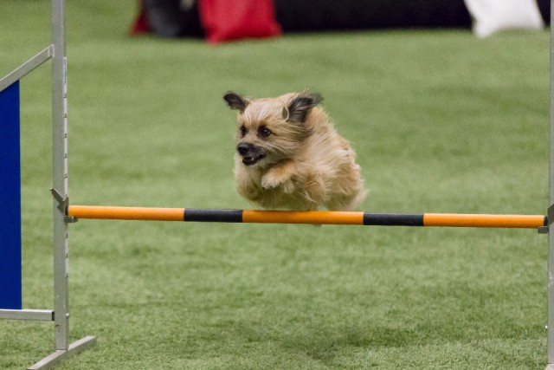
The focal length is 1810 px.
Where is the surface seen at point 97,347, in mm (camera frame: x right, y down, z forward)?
(-832, 754, 8367)

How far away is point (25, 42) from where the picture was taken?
2420 centimetres

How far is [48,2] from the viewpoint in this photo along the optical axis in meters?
31.0

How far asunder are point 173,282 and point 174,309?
1006 millimetres

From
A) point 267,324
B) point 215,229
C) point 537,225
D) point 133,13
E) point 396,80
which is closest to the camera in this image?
point 537,225

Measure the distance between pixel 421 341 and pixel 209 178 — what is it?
7.58 m

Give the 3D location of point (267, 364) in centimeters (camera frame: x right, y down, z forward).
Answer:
(-4, 78, 782)

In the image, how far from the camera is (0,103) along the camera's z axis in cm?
789

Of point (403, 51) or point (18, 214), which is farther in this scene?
point (403, 51)

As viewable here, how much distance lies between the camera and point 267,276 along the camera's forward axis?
1073 cm

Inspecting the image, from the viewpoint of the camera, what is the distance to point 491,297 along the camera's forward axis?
9.60 meters

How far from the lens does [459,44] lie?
76.6 ft

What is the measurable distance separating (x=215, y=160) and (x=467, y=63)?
5954mm

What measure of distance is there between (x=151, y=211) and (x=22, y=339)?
4.53 ft

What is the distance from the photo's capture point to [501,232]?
12219 mm

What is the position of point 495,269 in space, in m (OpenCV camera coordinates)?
(1.29, 0.49, 10.63)

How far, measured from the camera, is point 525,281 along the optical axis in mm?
10062

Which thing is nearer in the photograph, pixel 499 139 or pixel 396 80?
pixel 499 139

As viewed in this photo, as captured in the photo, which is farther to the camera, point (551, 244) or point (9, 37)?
point (9, 37)

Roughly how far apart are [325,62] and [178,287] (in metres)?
12.0

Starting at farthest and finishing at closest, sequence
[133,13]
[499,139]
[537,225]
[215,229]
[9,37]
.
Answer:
1. [133,13]
2. [9,37]
3. [499,139]
4. [215,229]
5. [537,225]

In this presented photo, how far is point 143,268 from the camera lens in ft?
36.5

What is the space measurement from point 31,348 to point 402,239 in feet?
14.0
